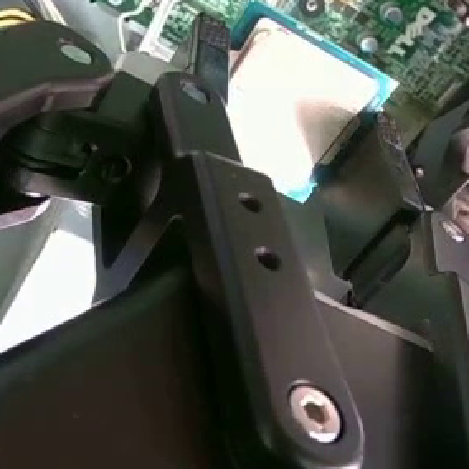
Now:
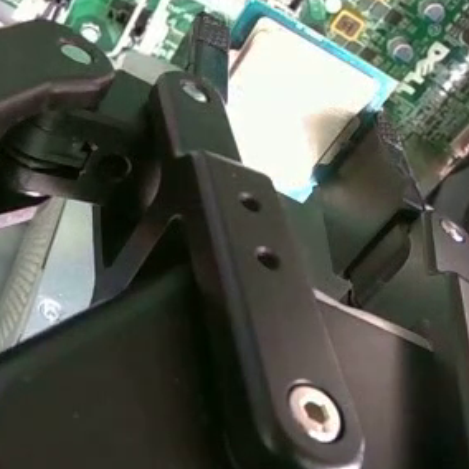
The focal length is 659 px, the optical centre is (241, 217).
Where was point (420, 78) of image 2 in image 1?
[409, 40]
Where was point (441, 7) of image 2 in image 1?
out of view
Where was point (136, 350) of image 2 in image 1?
on the gripper
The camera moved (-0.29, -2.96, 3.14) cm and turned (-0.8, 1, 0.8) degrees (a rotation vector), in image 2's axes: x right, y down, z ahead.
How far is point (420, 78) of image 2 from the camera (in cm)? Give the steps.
Same point in image 1: (409, 40)
Lens distortion: small
Without the rotation = (409, 40) rotated by (0.8, -1, -0.8) degrees = (395, 29)
Shift in y = 29 - 78 = -49 px
Pixels from centre = 29 - 217 = -188 px
Depth = (focal length · move down - pixels from centre · move ahead) / shift = (659 · (-2.96) - (-188) · 3.14) / (-49) = (-1950.64 - (-590.32)) / (-49) = -1360.32 / (-49) = 27.8 cm
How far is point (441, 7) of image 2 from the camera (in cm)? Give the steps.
Same point in image 1: out of view, so can't triangulate
Depth ≈ 24.9 cm
